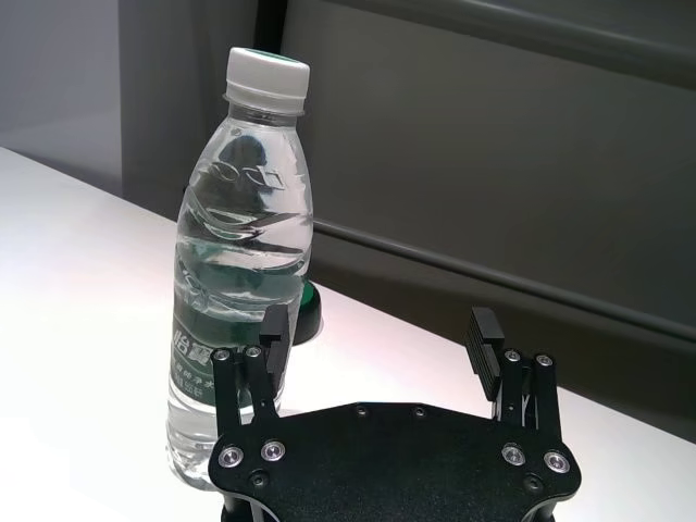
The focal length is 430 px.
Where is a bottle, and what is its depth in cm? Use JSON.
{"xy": [245, 216], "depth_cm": 16.6}
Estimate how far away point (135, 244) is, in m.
0.454
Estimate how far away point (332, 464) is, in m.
0.100
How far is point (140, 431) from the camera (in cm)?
26.1
